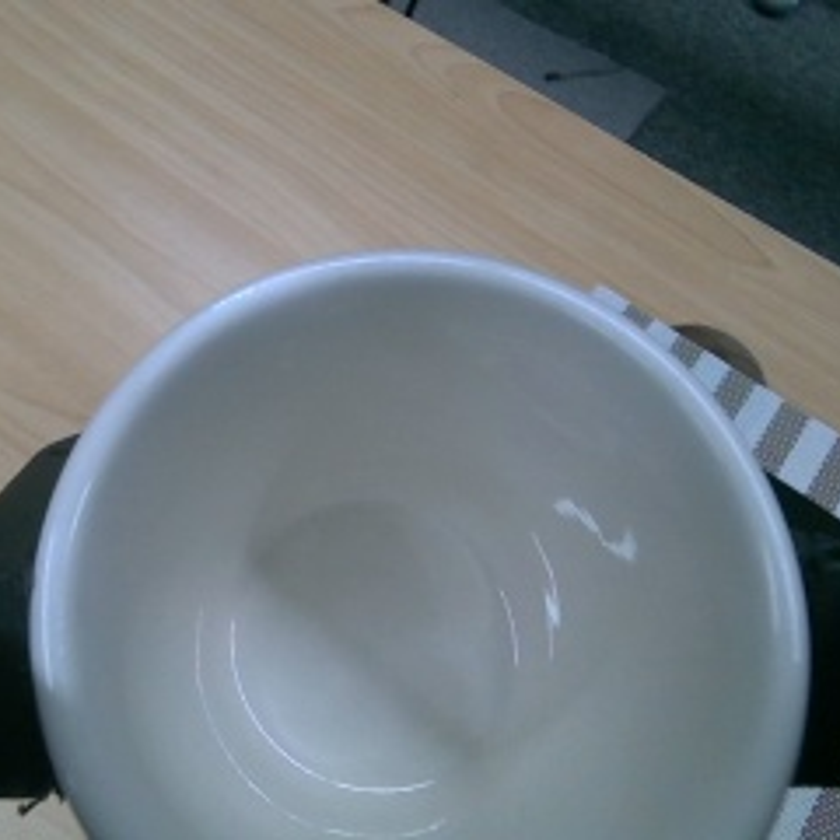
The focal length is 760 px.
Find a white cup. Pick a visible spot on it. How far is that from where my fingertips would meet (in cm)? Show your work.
Where the fingertips would meet: pixel (374, 463), depth ≈ 11.2 cm
White cup: pixel (421, 603), depth ≈ 9.2 cm
Ahead = object depth - fingertip depth = 9.2 - 11.2 = -2.0 cm
Right of the fingertips ≈ 0.4 cm
Down from the fingertips ≈ 1.6 cm
Distance = √(ahead² + right² + down²) = √((-2.0)² + 0.4² + 1.6²) = 2.6 cm
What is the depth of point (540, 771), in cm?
8.2
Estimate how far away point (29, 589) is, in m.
0.070
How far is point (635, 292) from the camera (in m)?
0.306
